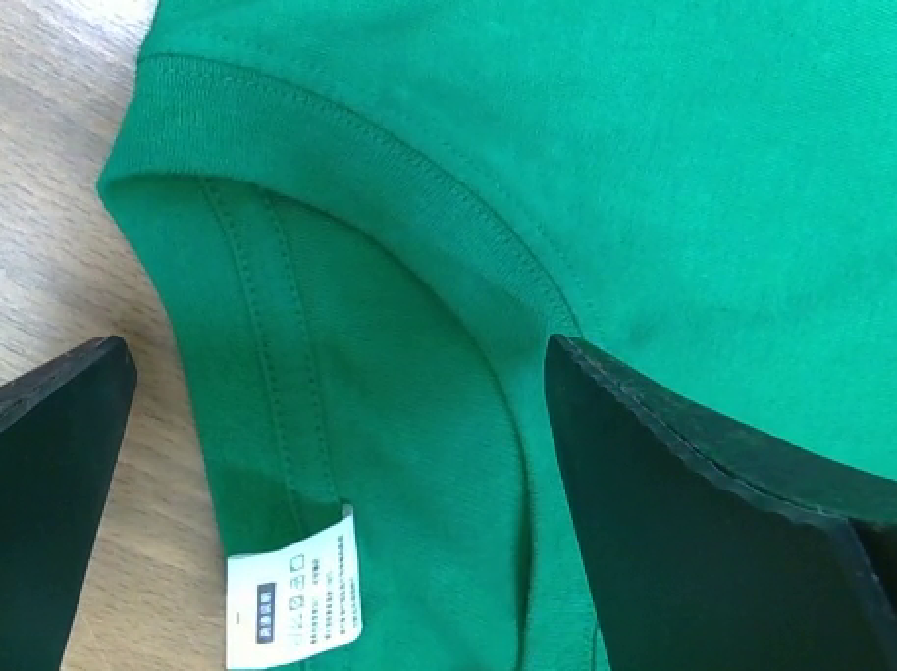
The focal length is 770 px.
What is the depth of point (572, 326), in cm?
16.5
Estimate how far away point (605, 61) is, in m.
0.155
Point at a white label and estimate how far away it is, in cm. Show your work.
Pixel: (297, 597)
Edges: (227, 592), (357, 584)
Size in the image = √((357 - 227)² + (592 - 584)²) = 130 px
Physical size ≈ 2.9 cm
Distance from the camera = focal length × physical size / size in the image = 770 × 2.9 / 130 = 17.2 cm
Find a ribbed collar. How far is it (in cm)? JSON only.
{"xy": [324, 132], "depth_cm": 15.0}
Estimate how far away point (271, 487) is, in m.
0.164
